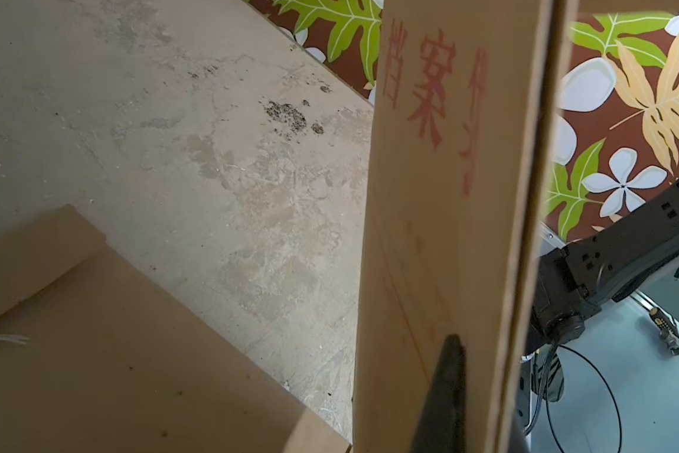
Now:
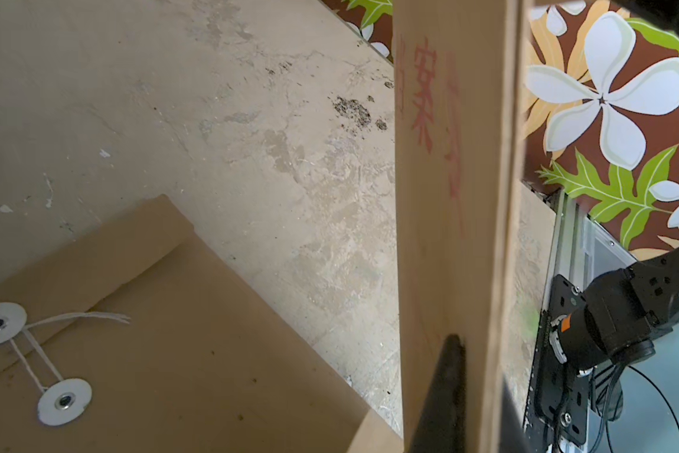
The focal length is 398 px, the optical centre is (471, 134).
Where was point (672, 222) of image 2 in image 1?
[604, 212]
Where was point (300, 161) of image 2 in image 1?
[228, 167]
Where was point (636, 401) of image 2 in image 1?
[576, 383]
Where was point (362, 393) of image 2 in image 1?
[300, 396]
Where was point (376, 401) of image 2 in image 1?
[317, 403]
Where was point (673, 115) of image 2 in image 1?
[599, 111]
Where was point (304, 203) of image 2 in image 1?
[234, 209]
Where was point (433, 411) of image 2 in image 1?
on the gripper
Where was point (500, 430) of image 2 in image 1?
on the gripper
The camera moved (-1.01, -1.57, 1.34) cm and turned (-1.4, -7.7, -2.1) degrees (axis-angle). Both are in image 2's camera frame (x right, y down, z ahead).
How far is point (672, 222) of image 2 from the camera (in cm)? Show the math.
Match in image 1: (604, 212)
Lens distortion: small
Corrected for the turn = (604, 212) rotated by (1.4, 7.7, 2.1) degrees = (663, 212)
Parallax in y = 212 - 222 = -10 px
Pixels from centre = 212 - 134 = 78 px
Depth = (focal length · move down - pixels from centre · move ahead) / parallax = (398 · (-1.57) - 78 · 1.34) / (-10) = (-624.86 - 104.52) / (-10) = -729.38 / (-10) = 72.9 cm
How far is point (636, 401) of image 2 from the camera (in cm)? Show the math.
Match in image 1: (576, 383)
Lens distortion: small, but non-square pixels can throw off triangulation
Depth ≈ 55.2 cm
